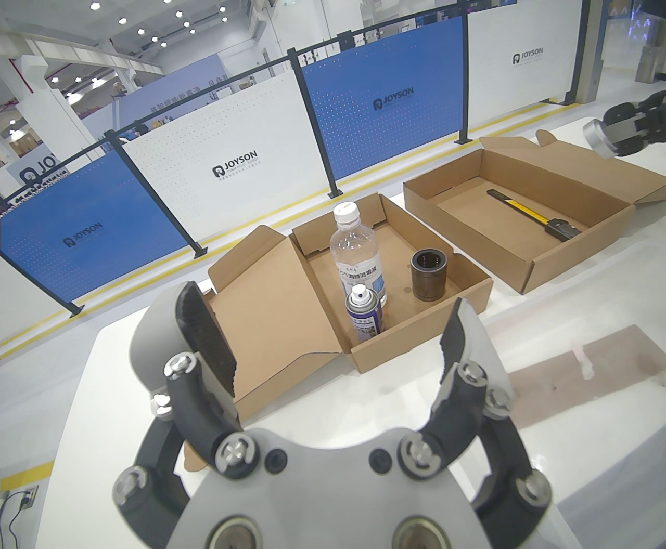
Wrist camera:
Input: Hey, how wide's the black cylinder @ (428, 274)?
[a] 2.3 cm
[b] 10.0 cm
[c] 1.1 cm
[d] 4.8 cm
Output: [d] 4.8 cm
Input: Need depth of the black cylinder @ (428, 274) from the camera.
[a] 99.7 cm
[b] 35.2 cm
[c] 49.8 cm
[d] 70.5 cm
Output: [b] 35.2 cm
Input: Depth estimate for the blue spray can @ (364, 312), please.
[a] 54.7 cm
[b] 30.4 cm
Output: [b] 30.4 cm
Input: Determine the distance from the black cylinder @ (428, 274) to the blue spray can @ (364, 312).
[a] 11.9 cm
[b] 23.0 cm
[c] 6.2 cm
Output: [a] 11.9 cm
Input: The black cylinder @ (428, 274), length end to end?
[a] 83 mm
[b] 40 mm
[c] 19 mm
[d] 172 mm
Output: [a] 83 mm
